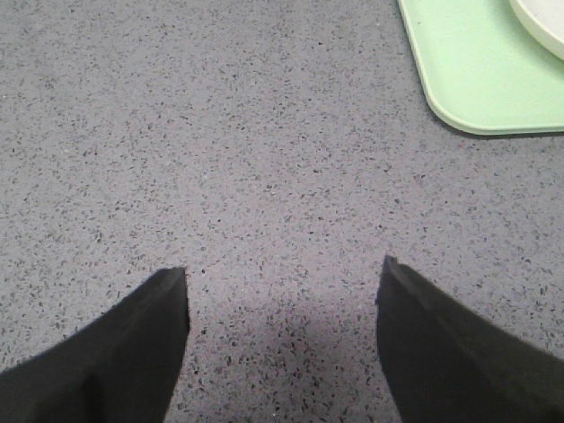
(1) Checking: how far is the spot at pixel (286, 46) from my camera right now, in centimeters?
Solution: The depth is 33.3cm.
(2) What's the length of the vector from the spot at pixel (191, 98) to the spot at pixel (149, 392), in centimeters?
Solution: ~24.5cm
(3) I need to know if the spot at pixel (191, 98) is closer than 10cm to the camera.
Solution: no
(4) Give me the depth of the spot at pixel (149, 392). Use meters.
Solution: 0.094m, roughly.
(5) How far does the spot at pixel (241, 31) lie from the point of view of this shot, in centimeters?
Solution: I'd say 34.1cm.
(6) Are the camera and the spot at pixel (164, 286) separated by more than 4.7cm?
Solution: yes
